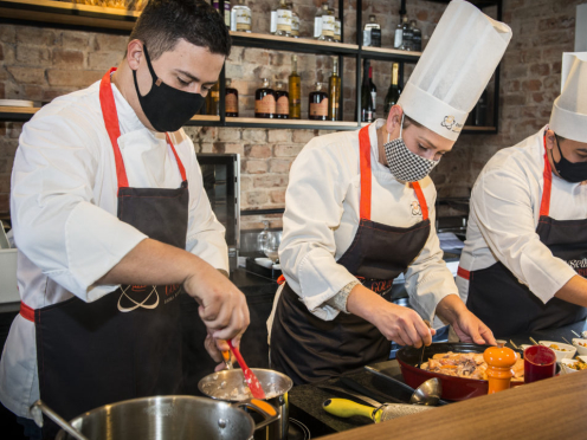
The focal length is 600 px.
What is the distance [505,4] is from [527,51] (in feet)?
1.38

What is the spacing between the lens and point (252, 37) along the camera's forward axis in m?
3.25

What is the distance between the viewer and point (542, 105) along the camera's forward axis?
12.9 ft

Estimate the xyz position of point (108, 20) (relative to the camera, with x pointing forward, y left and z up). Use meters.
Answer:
(2.88, 0.88, 0.95)

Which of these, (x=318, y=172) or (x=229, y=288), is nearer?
(x=229, y=288)

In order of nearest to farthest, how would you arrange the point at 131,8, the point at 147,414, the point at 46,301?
the point at 147,414 < the point at 46,301 < the point at 131,8

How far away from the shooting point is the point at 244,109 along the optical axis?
3.58 m

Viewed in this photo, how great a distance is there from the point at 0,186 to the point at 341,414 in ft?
7.70

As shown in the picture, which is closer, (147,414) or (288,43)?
(147,414)

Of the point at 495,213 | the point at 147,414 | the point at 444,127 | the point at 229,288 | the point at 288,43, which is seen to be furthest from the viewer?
the point at 288,43

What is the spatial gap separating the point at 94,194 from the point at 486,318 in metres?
1.51

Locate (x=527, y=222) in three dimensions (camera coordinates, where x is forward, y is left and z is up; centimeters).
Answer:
(204, -82, -1)

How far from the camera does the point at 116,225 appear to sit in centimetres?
113

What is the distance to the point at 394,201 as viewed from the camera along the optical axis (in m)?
1.93

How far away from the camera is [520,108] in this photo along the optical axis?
13.4 feet

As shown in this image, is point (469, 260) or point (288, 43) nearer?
point (469, 260)

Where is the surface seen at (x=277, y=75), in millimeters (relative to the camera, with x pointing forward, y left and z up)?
(3652, 96, 887)

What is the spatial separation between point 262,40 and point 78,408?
233 cm

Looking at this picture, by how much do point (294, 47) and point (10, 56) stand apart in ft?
4.81

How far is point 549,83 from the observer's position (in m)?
3.87

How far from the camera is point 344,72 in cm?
388

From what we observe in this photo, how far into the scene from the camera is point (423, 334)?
1431mm

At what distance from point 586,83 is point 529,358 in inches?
57.4
